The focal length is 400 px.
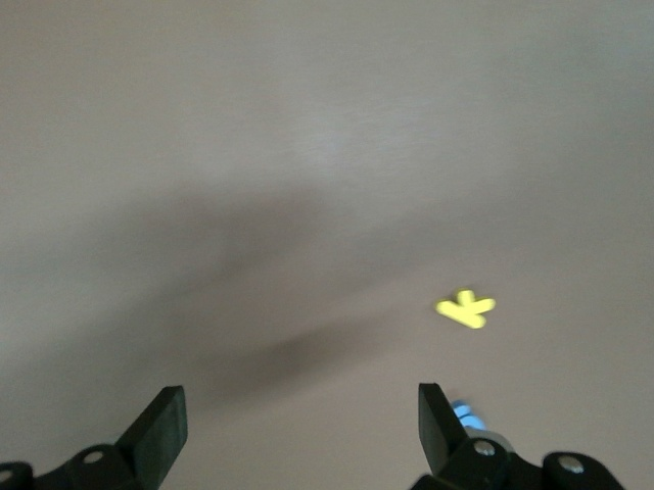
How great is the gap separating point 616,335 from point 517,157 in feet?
0.50

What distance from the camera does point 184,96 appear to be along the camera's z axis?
0.743ft

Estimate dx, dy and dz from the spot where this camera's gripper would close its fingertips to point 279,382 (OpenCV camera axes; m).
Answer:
(-0.021, 0.029, 0.093)

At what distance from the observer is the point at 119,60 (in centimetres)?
22.0

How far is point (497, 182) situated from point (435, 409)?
0.18 meters

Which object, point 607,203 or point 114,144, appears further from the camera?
point 607,203

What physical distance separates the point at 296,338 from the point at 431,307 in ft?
0.30

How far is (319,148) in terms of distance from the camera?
0.787 feet

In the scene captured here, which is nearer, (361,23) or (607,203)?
(361,23)

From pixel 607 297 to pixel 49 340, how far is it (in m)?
0.37

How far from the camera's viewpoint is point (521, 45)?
9.71 inches

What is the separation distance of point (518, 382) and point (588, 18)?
0.804 ft

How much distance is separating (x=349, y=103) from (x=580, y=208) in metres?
0.17

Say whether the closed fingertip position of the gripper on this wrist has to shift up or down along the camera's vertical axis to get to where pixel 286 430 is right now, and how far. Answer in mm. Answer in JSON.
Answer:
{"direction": "down", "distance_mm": 62}

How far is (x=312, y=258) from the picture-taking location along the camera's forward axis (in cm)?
24.8

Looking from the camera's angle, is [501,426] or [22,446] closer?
[22,446]

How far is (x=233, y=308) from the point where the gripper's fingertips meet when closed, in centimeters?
9.8

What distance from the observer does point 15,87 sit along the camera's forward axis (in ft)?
0.70

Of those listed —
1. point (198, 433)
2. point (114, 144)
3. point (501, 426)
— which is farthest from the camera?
point (501, 426)

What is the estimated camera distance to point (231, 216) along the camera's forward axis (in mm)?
239

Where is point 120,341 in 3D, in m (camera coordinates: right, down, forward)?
(-0.128, 0.058, 0.240)

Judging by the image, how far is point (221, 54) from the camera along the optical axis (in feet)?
0.74

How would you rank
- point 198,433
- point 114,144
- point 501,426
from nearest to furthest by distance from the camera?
1. point 114,144
2. point 198,433
3. point 501,426

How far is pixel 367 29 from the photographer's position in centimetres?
23.4

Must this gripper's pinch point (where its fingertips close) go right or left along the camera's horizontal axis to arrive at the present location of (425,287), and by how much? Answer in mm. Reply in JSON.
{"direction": "right", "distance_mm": 74}

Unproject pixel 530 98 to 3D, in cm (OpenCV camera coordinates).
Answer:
(13.0, -9.5, 25.2)

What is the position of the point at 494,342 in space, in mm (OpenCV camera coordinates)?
(114, 66, 272)
